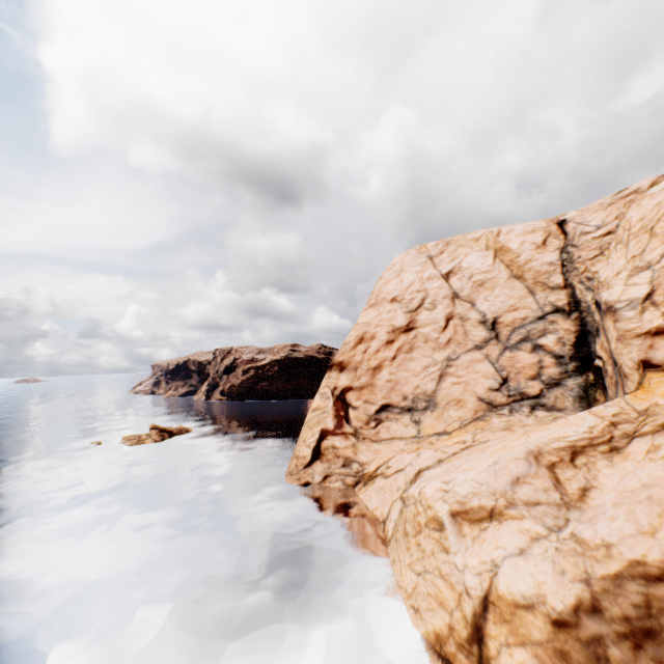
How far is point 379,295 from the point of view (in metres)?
46.6

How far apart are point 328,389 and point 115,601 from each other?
27048 mm

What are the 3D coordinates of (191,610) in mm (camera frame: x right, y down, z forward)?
(-6586, 13051, 15555)

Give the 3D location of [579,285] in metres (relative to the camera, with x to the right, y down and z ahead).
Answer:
(22.67, -4.23, 30.42)

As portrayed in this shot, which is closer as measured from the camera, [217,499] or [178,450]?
[217,499]

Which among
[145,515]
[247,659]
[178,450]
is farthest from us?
[178,450]

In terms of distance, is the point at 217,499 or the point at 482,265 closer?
the point at 217,499

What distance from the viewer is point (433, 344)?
39.1 meters

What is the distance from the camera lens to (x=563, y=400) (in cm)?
2933

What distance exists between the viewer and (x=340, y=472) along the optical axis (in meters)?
30.8

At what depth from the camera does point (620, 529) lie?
11.3m

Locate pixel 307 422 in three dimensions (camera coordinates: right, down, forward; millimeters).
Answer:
(-2754, 10254, 37500)

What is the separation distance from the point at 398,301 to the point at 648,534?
116ft

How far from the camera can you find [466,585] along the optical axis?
516 inches

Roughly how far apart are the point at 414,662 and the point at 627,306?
897 inches

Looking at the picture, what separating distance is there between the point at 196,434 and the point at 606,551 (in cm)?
5257

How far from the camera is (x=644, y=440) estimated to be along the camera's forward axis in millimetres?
14367

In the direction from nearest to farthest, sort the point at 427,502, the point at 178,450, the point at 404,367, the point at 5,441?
the point at 427,502 → the point at 404,367 → the point at 178,450 → the point at 5,441

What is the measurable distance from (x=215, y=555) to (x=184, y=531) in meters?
4.27

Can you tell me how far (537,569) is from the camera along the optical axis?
11758 millimetres

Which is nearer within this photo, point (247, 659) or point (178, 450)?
point (247, 659)

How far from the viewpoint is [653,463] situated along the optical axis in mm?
12758

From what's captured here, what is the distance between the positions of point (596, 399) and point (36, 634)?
37.9 meters
